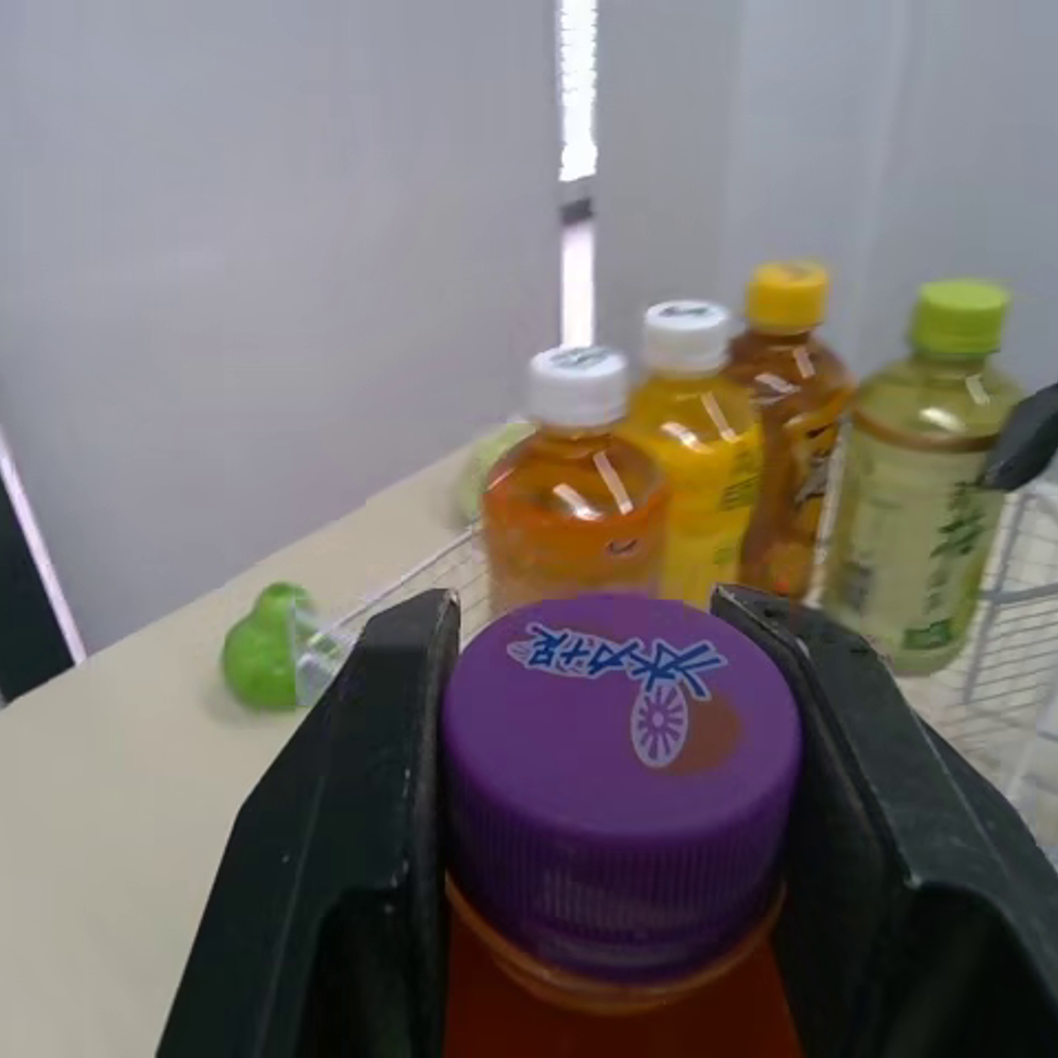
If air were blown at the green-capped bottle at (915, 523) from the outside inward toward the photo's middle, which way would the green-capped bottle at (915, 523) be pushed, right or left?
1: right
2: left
2
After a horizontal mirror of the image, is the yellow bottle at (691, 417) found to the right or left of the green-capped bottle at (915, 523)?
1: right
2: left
1
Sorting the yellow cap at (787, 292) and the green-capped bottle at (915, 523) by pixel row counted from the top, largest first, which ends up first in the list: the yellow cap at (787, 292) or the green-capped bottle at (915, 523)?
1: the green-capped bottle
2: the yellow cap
1
